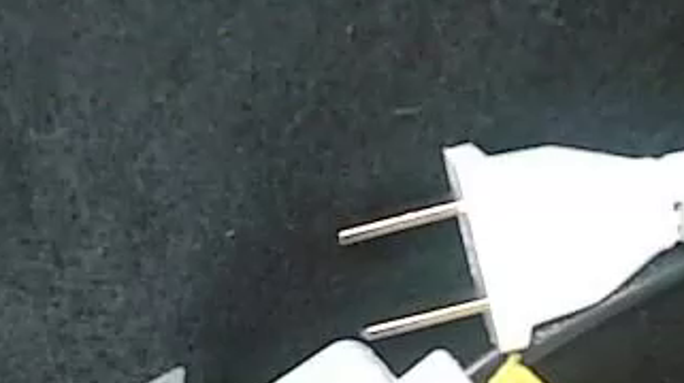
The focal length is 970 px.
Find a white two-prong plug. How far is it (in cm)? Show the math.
Location: (563, 222)
Endpoints: (568, 148), (574, 312)
Size in the image = √((574 - 568)² + (312 - 148)²) = 164 px
True size ≈ 2.0 cm
Distance from the camera = focal length × true size / size in the image = 970 × 2.0 / 164 = 11.8 cm
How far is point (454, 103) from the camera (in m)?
0.120
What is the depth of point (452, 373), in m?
0.120
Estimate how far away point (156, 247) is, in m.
0.127
